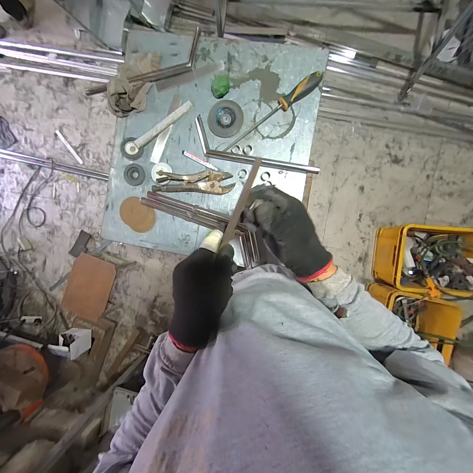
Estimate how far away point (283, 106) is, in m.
0.511
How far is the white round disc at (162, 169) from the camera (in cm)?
56.5
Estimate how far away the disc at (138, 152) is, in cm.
56.8
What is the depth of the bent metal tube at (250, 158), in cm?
54.1
